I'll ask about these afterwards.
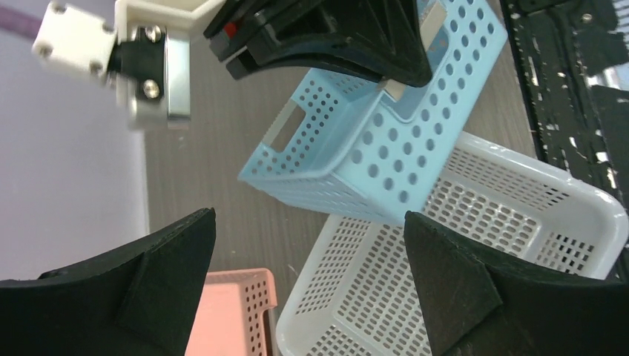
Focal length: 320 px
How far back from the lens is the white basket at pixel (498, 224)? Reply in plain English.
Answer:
Roughly 16.7 inches from the viewpoint.
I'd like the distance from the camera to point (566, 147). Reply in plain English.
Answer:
Estimated at 15.8 inches.
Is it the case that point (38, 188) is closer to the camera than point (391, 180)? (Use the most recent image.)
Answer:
Nope.
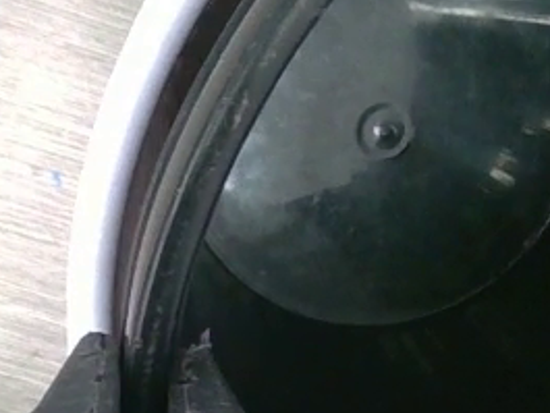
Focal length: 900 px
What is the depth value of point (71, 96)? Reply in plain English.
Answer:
16.9 inches, roughly.
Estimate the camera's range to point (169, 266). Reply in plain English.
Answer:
Roughly 5.1 inches from the viewpoint.
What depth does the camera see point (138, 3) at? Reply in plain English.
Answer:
I'd say 16.7 inches.
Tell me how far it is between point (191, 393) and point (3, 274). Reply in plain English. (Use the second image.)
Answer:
Around 13.9 inches, point to point.
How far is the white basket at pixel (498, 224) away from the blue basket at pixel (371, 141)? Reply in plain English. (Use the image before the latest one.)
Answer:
The distance is about 12.5 inches.
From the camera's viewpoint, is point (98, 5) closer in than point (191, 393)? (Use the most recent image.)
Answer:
Nope.
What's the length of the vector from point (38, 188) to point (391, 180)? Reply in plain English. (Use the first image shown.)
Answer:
Straight line: 23.3 inches.
